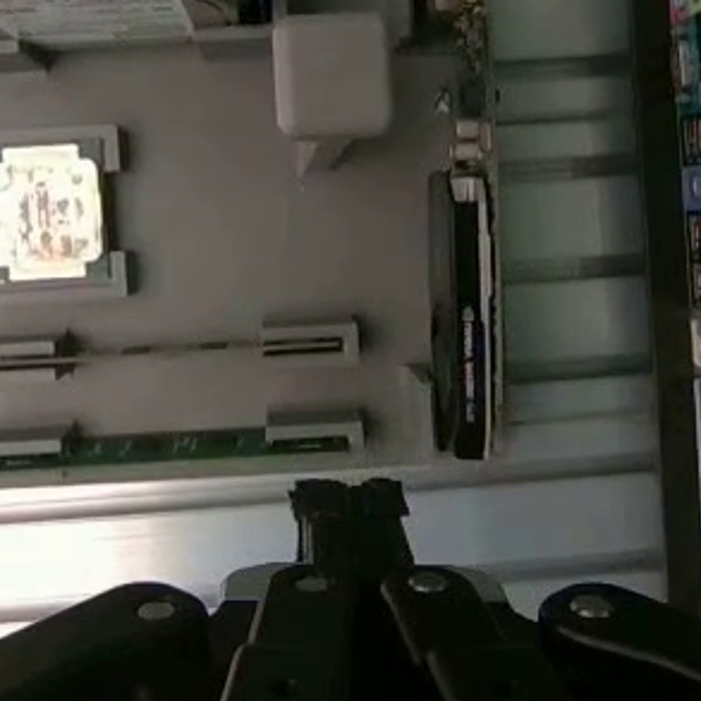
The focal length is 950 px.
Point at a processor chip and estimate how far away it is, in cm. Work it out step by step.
Location: (41, 202)
Opposite edges: (38, 148), (46, 279)
Span in pixels = sqrt((46 - 38)**2 + (279 - 148)**2) = 131 px
Actual span ~ 4.9 cm
Depth = focal length * actual span / span in pixels = 950 * 4.9 / 131 = 35.5 cm
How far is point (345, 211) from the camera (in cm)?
36.1
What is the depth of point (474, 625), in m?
0.099
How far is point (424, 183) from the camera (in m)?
0.360
